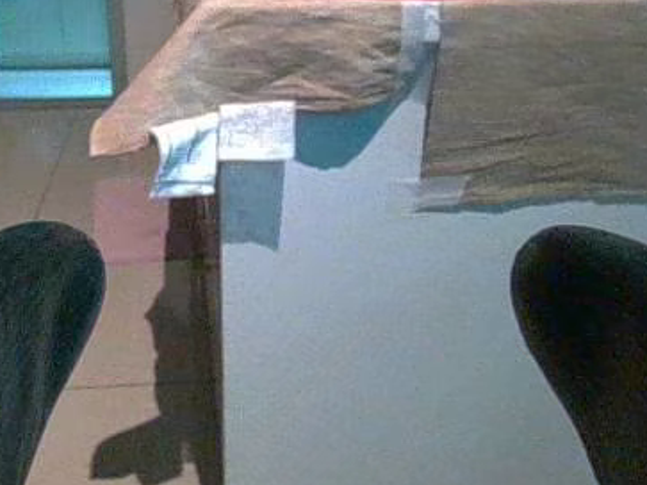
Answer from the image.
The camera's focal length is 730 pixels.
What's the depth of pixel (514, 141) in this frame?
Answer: 27 in.
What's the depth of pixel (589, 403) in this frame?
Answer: 4 in.
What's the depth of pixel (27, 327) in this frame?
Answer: 3 in.
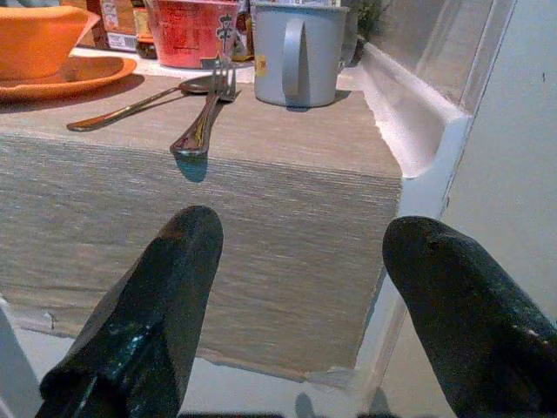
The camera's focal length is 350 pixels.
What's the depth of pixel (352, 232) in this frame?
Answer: 9 in.
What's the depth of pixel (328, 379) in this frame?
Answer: 12 in.
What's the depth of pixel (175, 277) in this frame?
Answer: 3 in.
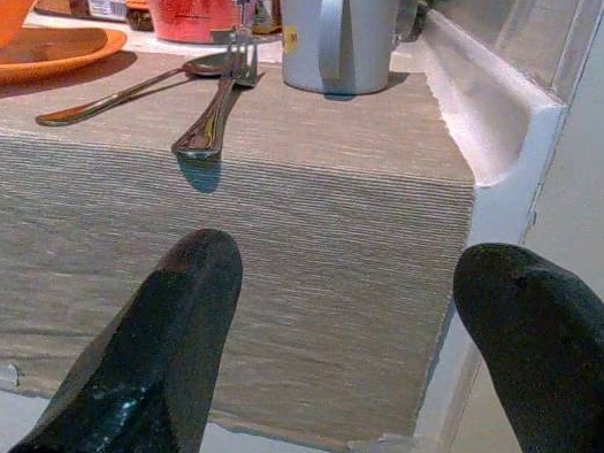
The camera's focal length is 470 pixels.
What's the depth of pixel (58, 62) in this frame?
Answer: 12 in.
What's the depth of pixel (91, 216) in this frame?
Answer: 9 in.
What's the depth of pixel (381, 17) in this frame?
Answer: 12 in.
